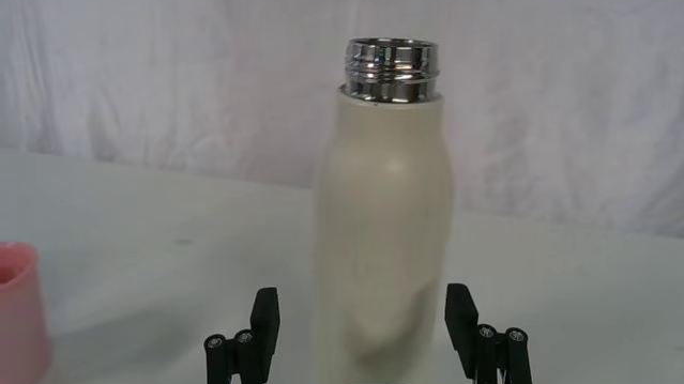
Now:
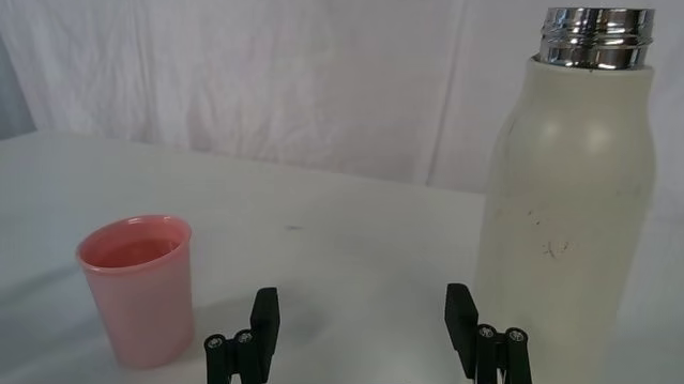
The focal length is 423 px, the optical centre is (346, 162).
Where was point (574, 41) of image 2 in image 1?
[370, 75]
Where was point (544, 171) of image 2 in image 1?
[348, 199]
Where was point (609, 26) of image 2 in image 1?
[397, 62]
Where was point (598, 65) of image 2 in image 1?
[392, 99]
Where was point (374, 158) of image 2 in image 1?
[281, 164]
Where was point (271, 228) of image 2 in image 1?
[161, 242]
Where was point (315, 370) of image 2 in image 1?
out of view
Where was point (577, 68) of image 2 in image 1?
[373, 103]
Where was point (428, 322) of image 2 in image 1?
[303, 332]
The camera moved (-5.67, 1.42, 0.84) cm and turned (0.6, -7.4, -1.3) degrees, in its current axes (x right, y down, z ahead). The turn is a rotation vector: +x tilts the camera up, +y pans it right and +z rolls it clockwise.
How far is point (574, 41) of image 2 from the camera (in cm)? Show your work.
Match in image 1: (370, 75)
Lens distortion: small
With the camera's turn undone = (370, 75) rotated by (-0.6, 7.4, 1.3) degrees = (427, 79)
Disparity in x = 427 − 574 = -147 px
Pixels from centre = 427 − 346 = 81 px
Depth = (focal length × move right − pixels from centre × move ahead) / disparity = (423 × (-5.67) − 81 × 0.84) / (-147) = (-2398.41 − 68.04) / (-147) = -2466.45 / (-147) = 16.8 cm
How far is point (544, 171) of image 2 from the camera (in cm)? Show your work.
Match in image 1: (348, 199)
Lens distortion: small
With the camera's turn undone = (348, 199) rotated by (-0.6, 7.4, 1.3) degrees = (402, 204)
Disparity in x = 402 − 544 = -142 px
Pixels from centre = 402 − 346 = 56 px
Depth = (focal length × move right − pixels from centre × move ahead) / disparity = (423 × (-5.67) − 56 × 0.84) / (-142) = (-2398.41 − 47.04) / (-142) = -2445.45 / (-142) = 17.2 cm
